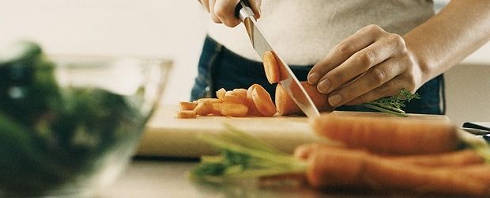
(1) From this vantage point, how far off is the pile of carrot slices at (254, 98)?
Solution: ~5.0 feet
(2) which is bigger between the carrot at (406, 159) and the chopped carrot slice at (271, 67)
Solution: the carrot
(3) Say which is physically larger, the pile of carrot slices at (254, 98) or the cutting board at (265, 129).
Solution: the cutting board
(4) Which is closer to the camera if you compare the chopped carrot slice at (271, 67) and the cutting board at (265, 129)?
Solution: the cutting board
